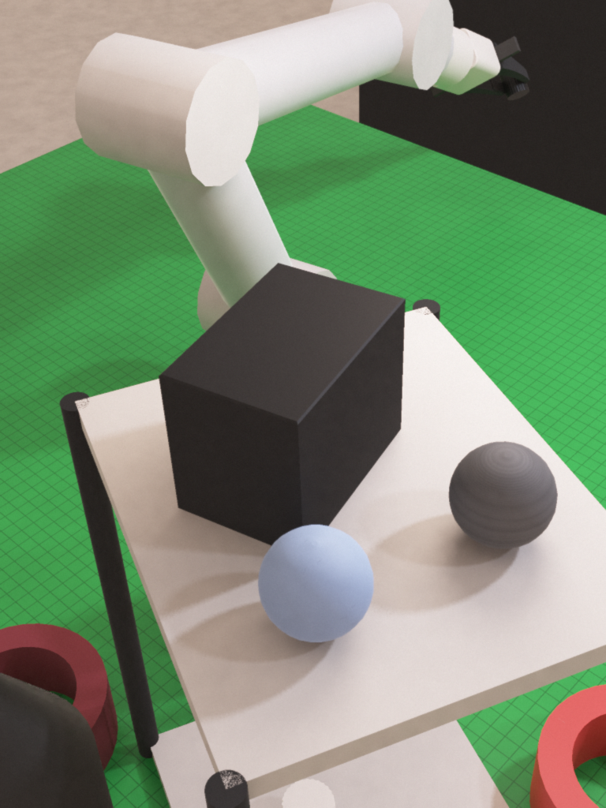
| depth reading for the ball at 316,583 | 38.4 cm |
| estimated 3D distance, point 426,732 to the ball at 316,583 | 36.0 cm |
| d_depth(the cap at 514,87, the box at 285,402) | 81.3 cm |
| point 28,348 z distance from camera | 105.6 cm |
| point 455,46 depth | 103.5 cm |
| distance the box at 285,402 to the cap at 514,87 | 91.8 cm |
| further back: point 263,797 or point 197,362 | Point 263,797 |
